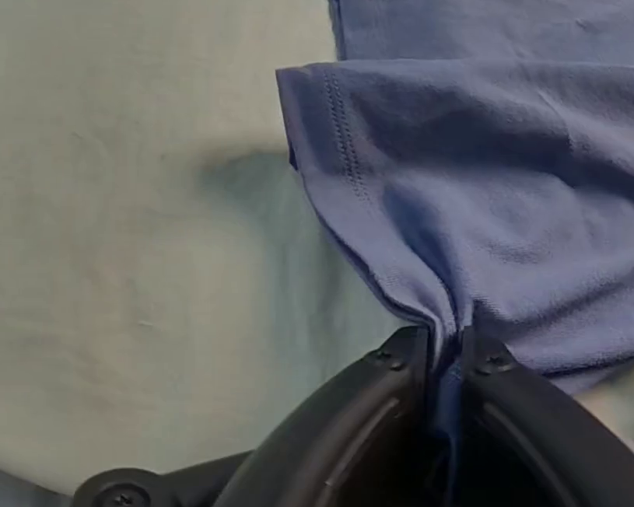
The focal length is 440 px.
From the camera's viewpoint, the farther of point column 141, row 229 and point column 597, row 316 is point column 141, row 229.
Point column 339, row 302 and point column 113, row 103 sit about 0.133 m from each other.
Of point column 442, row 22 and point column 339, row 302, the more remote from the camera is point column 442, row 22.
Measured from the camera, point column 238, row 312 is 0.150 m away.
From the viewpoint of this photo, point column 113, row 103 is 0.185 m away.
The range from the camera to point column 527, row 193 is 0.146 m.
The 3D distance between point column 141, row 229 and point column 597, row 316 comes to 0.166 m.
